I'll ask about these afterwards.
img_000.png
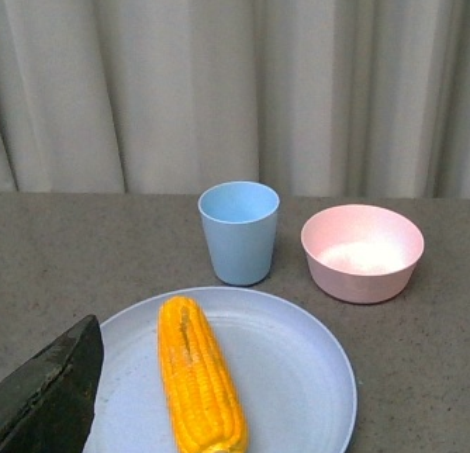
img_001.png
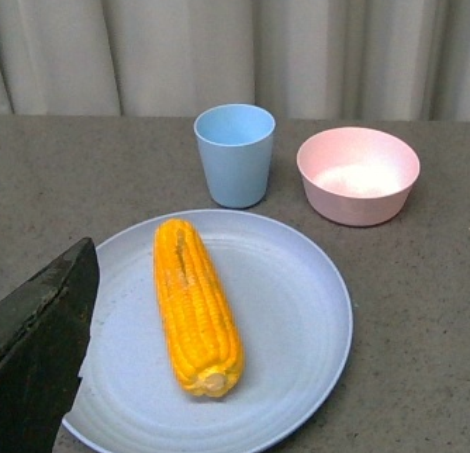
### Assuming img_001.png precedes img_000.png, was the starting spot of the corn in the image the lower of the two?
no

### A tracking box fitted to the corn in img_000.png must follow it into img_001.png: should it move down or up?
up

